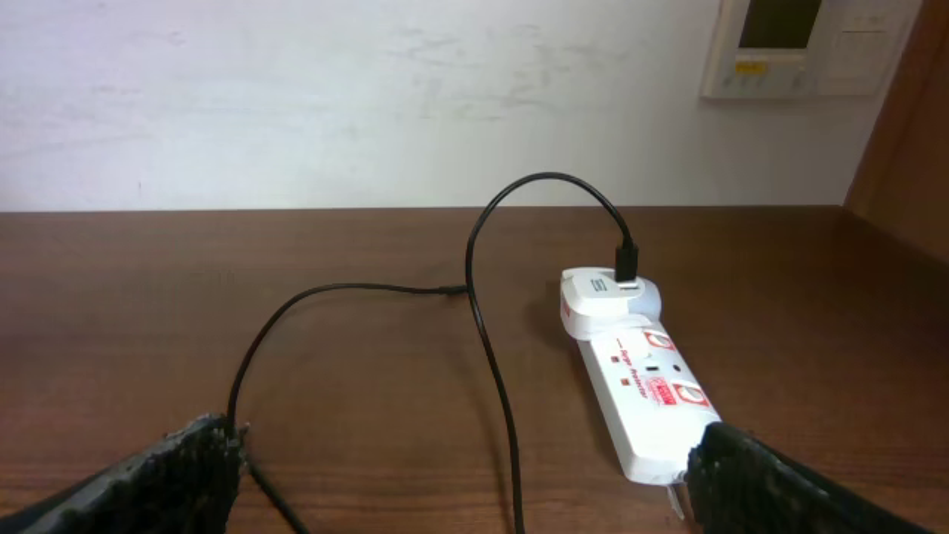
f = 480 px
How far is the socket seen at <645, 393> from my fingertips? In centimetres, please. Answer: around 23.8 centimetres
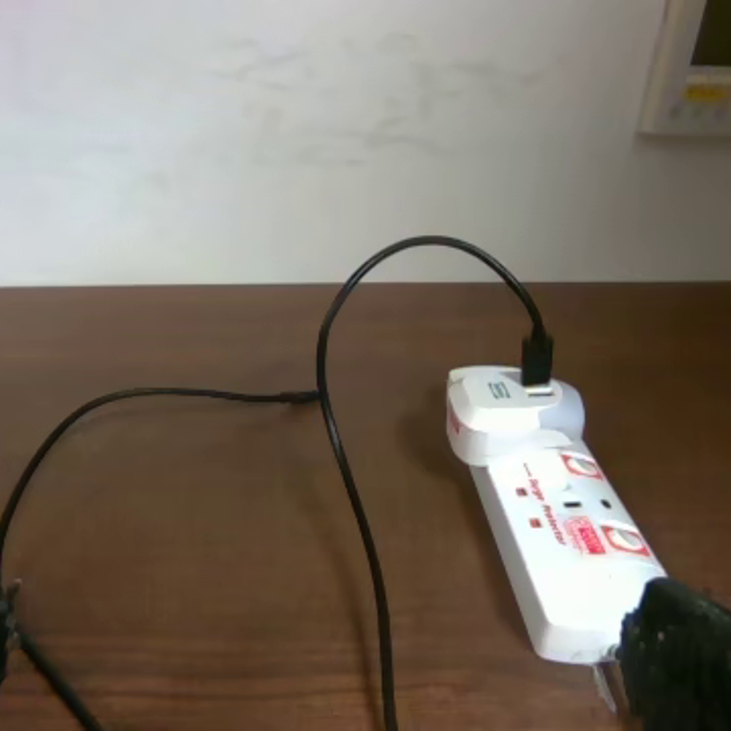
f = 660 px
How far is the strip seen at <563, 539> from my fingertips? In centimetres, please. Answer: around 23.8 centimetres
